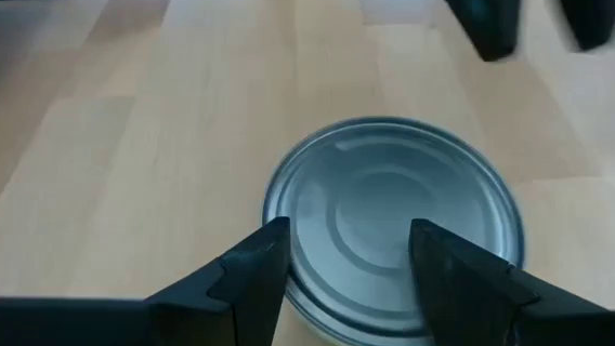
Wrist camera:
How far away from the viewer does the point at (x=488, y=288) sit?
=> 2.6 inches or so.
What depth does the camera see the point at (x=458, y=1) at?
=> Roughly 3.7 inches.
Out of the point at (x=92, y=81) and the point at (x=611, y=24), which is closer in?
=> The nearer one is the point at (x=611, y=24).
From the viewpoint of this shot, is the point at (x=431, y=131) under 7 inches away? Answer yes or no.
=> Yes.
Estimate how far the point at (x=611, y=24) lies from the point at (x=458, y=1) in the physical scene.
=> Approximately 1.7 inches.
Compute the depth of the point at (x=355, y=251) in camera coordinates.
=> The depth is 4.1 inches.
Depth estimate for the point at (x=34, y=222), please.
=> The depth is 6.2 inches.
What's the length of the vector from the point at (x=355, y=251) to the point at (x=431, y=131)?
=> ~2.0 inches
